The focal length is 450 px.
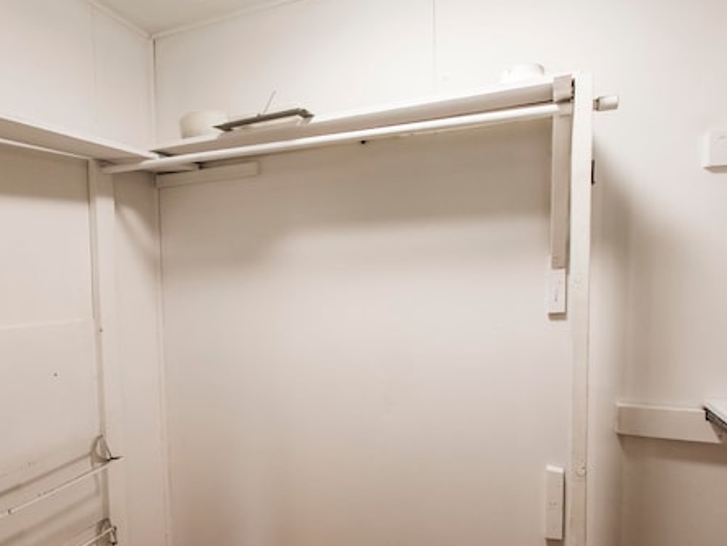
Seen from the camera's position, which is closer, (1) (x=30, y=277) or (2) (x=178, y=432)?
(1) (x=30, y=277)

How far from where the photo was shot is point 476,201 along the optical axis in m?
1.69

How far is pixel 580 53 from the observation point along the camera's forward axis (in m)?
1.62

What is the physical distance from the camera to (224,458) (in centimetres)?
199

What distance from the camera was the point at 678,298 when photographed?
5.05 feet

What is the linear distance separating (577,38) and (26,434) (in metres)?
2.32

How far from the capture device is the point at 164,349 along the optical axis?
6.79 ft

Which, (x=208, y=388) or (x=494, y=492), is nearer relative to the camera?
(x=494, y=492)

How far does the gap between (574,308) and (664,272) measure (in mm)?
447

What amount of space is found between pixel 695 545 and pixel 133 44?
2.88 meters

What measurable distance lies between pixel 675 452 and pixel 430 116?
134cm

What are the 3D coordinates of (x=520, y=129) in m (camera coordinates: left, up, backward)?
(-0.52, 0.48, -1.65)

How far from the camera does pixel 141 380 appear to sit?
6.37 ft

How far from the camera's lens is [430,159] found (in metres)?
1.73

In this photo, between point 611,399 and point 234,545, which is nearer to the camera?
point 611,399

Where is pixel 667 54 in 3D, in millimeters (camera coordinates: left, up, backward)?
(-915, 661, -1554)

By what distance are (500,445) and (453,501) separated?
0.29 meters

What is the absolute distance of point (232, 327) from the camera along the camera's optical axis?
6.47 ft

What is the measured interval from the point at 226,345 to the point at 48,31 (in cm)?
140

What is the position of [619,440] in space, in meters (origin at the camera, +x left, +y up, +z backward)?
(-0.84, -0.56, -1.58)

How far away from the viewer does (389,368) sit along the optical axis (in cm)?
177
